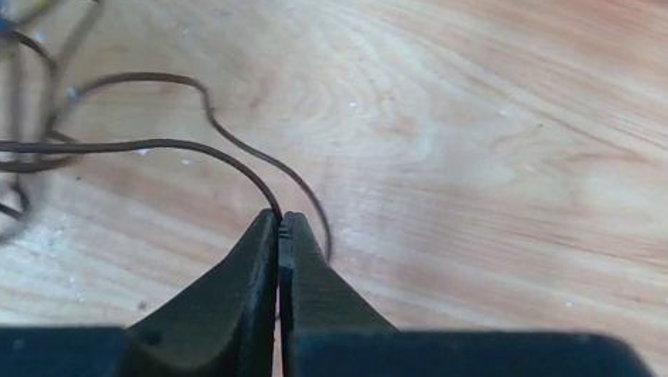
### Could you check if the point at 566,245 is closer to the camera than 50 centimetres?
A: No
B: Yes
B

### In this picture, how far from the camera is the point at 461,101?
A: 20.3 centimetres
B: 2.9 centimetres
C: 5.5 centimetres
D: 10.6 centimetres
A

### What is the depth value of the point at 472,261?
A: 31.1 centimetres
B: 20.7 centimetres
B

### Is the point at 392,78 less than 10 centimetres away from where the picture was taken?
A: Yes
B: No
B

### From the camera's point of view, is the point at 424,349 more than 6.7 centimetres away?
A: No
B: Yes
A

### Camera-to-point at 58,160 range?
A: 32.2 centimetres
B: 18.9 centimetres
B

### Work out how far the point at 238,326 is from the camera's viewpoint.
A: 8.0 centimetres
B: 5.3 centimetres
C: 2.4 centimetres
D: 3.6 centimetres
A

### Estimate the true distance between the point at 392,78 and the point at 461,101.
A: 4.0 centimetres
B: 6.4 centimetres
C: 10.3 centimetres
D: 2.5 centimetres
D

